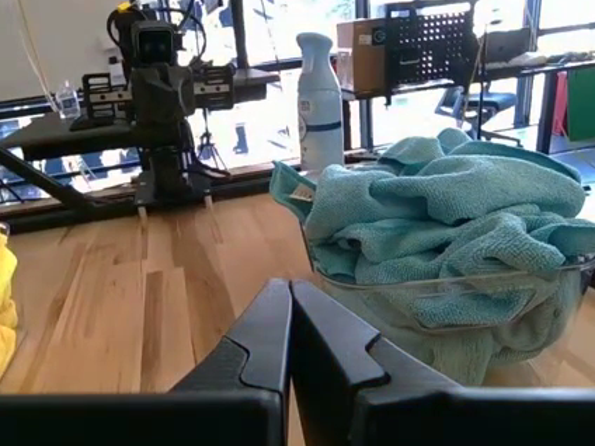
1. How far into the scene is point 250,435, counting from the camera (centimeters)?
about 3.5cm
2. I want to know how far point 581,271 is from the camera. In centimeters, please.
about 28.9cm
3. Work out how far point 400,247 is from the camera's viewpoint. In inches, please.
about 12.9in
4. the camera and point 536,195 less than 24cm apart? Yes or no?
no
